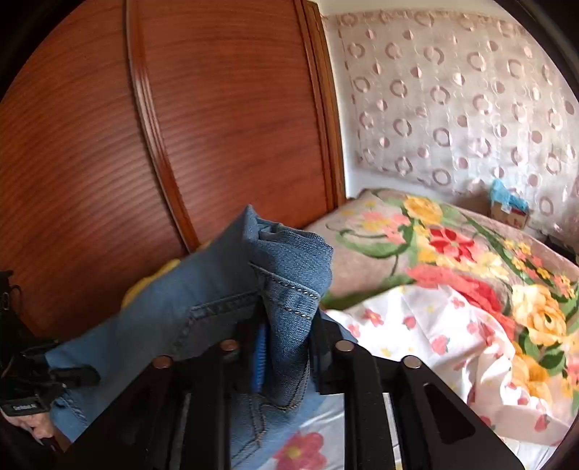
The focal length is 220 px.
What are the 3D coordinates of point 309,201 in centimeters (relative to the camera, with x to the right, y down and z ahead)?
(9.8, -19.3, 98.5)

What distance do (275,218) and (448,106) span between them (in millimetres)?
1368

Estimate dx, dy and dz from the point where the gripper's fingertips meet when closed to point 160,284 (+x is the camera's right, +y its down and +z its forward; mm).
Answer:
(-113, -3, 48)

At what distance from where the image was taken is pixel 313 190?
0.97 meters

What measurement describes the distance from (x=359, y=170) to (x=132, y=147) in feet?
5.79

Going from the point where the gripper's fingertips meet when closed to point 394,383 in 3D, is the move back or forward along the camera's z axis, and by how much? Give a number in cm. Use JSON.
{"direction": "back", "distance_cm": 6.4}

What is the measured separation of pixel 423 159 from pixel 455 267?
1.14 meters

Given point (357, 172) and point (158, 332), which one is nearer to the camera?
point (158, 332)

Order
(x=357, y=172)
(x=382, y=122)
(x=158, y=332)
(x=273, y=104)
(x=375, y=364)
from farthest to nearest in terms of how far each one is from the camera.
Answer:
1. (x=357, y=172)
2. (x=382, y=122)
3. (x=273, y=104)
4. (x=158, y=332)
5. (x=375, y=364)

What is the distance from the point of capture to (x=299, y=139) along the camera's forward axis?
2.721 ft

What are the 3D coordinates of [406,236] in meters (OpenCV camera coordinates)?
(0.430, -0.035, 0.745)

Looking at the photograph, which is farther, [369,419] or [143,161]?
[143,161]

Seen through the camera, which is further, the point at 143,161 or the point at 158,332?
the point at 143,161

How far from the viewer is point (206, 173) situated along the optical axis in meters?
0.62

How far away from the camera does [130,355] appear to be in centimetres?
13.0

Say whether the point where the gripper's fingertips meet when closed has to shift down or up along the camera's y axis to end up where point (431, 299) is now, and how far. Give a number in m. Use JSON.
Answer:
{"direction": "down", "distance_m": 0.088}

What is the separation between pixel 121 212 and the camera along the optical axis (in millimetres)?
481

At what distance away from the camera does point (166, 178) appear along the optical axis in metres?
0.53

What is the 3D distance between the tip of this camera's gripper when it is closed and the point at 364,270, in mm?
556

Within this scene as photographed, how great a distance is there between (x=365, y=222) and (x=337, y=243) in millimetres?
177

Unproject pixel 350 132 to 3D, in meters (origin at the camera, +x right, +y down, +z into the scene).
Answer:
(0.518, -0.938, 1.679)

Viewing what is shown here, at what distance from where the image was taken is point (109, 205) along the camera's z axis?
1.468 feet

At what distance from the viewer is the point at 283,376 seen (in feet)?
0.29

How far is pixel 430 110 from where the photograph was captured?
3.651 ft

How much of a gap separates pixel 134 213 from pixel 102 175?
0.14 meters

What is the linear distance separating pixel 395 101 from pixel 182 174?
4.961ft

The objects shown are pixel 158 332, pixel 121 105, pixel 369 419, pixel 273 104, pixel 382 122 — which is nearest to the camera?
pixel 369 419
